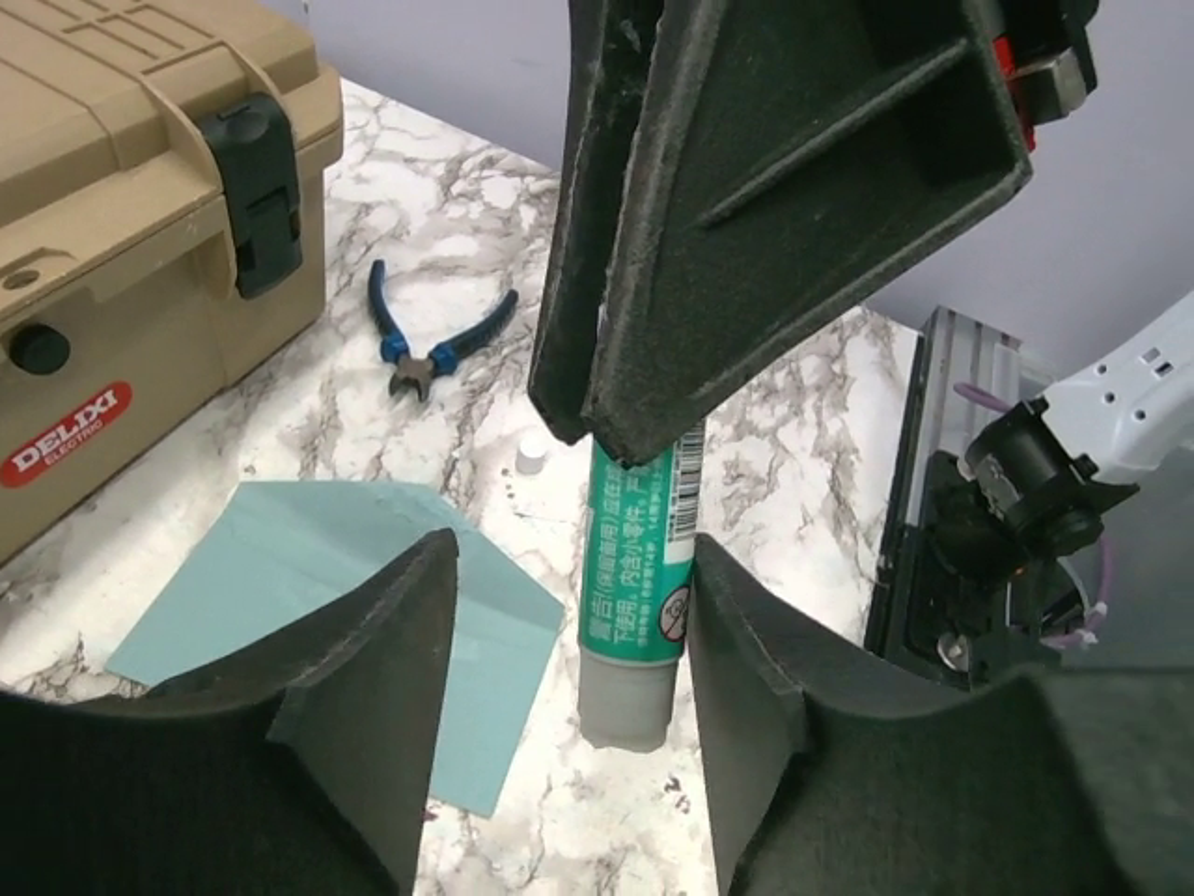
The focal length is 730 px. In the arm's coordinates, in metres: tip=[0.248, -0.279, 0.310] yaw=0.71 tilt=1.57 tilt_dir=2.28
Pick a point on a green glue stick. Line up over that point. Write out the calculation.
Green glue stick: at (640, 542)
Where the gripper would land: (570, 549)
Error right in the picture ≈ 0.008 m
Error up in the picture ≈ -0.016 m
Picture right, in the arm's axes = (cos(yaw), sin(yaw)) = (cos(0.71), sin(0.71)) = (0.758, 0.652)
Picture up, in the arm's axes = (-sin(yaw), cos(yaw)) = (-0.652, 0.758)
Move = error right × picture right + error up × picture up = 0.008 × (0.758, 0.652) + (-0.016) × (-0.652, 0.758) = (0.016, -0.007) m
New position = tip + move = (0.248, -0.279) + (0.016, -0.007) = (0.264, -0.286) m
Distance to move = √(0.016² + (-0.007)²) = 0.017 m
Lined up before moving (within 0.02 m)? 0.017 < 0.02, so yes
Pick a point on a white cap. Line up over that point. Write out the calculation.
White cap: at (624, 700)
Where the gripper would land: (570, 549)
Error right in the picture ≈ 0.010 m
Error up in the picture ≈ -0.033 m
Picture right, in the arm's axes = (cos(yaw), sin(yaw)) = (cos(0.71), sin(0.71)) = (0.758, 0.652)
Picture up, in the arm's axes = (-sin(yaw), cos(yaw)) = (-0.652, 0.758)
Move = error right × picture right + error up × picture up = 0.010 × (0.758, 0.652) + (-0.033) × (-0.652, 0.758) = (0.029, -0.018) m
New position = tip + move = (0.248, -0.279) + (0.029, -0.018) = (0.277, -0.297) m
Distance to move = √(0.029² + (-0.018)²) = 0.034 m
Lined up before moving (within 0.02 m)? 0.034 ≥ 0.02, so no
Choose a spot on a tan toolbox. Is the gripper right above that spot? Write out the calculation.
Tan toolbox: at (172, 129)
Where the gripper would land: (570, 549)
Error right in the picture ≈ -0.189 m
Error up in the picture ≈ 0.262 m
Picture right, in the arm's axes = (cos(yaw), sin(yaw)) = (cos(0.71), sin(0.71)) = (0.758, 0.652)
Picture up, in the arm's axes = (-sin(yaw), cos(yaw)) = (-0.652, 0.758)
Move = error right × picture right + error up × picture up = -0.189 × (0.758, 0.652) + 0.262 × (-0.652, 0.758) = (-0.314, 0.075) m
New position = tip + move = (0.248, -0.279) + (-0.314, 0.075) = (-0.066, -0.204) m
Distance to move = √((-0.314)² + 0.075²) = 0.323 m
Lined up (within 0.02 m)? 0.323 ≥ 0.02, so no
